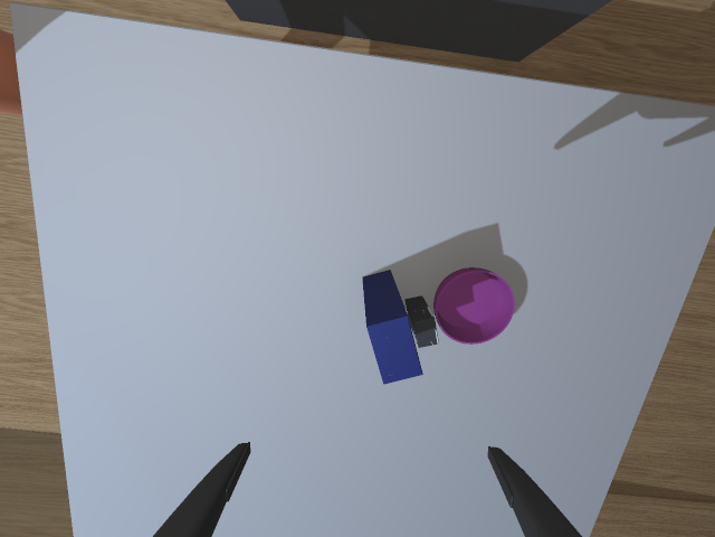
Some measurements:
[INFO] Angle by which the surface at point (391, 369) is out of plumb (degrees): 90
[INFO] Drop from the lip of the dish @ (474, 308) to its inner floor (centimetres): 3
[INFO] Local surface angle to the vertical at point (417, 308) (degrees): 0
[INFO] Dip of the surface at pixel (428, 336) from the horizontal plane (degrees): 0
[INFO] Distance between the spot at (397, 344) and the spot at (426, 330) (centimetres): 9
